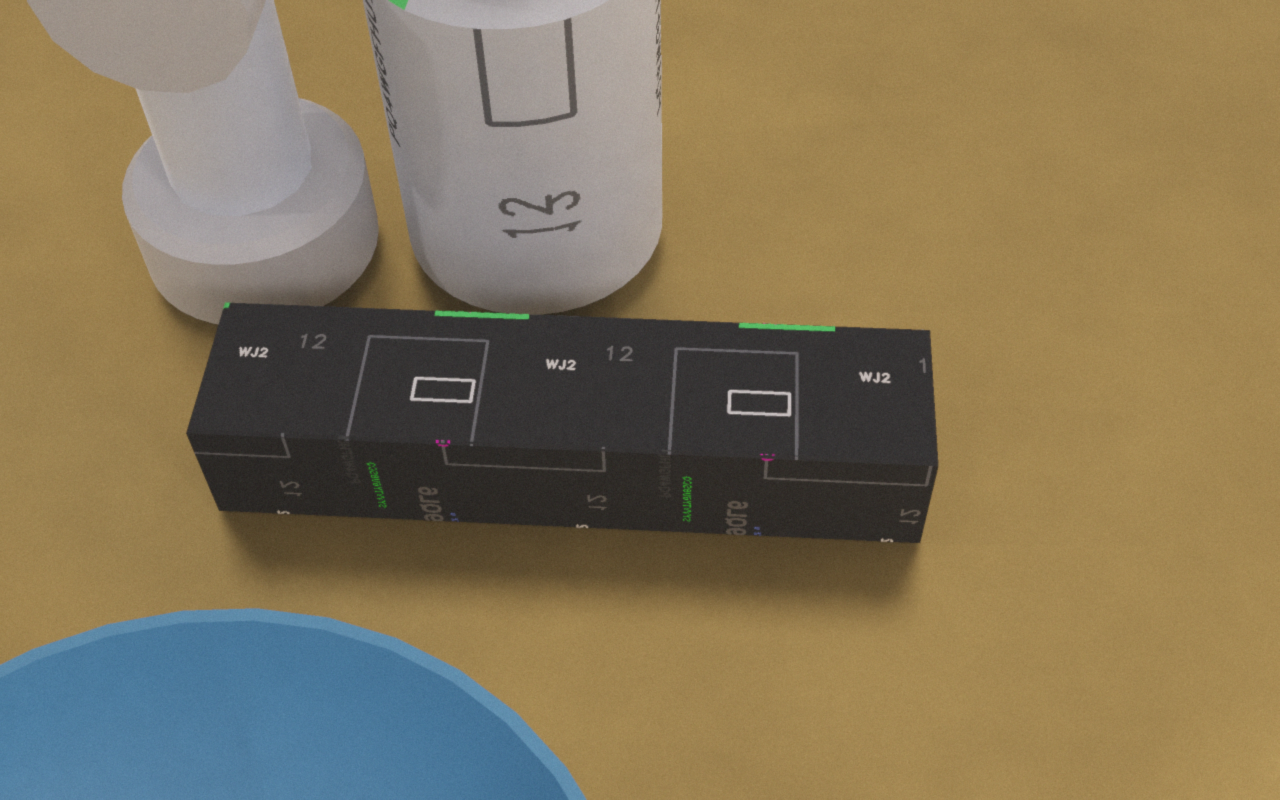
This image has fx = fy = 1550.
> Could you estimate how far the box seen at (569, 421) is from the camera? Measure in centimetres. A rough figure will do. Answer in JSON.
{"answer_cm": 39}
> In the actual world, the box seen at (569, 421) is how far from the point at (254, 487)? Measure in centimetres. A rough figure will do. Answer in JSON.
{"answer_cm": 9}
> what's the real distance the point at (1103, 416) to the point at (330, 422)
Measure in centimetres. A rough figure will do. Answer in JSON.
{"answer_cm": 21}
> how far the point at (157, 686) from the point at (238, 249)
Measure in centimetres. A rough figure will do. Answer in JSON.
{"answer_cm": 14}
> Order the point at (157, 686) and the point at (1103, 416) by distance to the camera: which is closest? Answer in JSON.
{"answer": "point at (157, 686)"}
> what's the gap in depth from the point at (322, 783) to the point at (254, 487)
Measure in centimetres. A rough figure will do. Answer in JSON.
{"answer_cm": 6}
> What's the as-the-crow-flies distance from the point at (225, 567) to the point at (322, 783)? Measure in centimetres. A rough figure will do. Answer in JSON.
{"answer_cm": 8}
